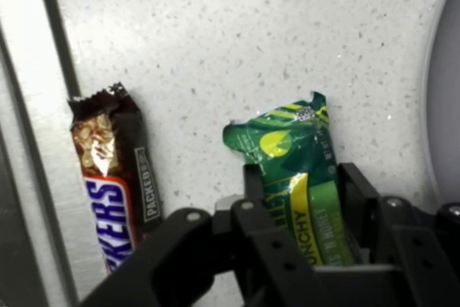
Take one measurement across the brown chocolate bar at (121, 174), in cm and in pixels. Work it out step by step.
Real size ≈ 3.1 cm
Opposite edges: (85, 184), (150, 168)
Size in the image = √((150 − 85)² + (184 − 168)²) = 67 px
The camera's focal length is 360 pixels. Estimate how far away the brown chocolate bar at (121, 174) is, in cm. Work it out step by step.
Depth = focal length × real size ÷ size in the image = 360 × 3.1 ÷ 67 = 16.7 cm
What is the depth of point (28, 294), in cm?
34.8
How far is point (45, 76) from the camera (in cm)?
19.0
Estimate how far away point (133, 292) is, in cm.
8.6
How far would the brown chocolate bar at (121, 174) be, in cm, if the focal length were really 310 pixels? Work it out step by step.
Depth = focal length × real size ÷ size in the image = 310 × 3.1 ÷ 67 = 14.3 cm
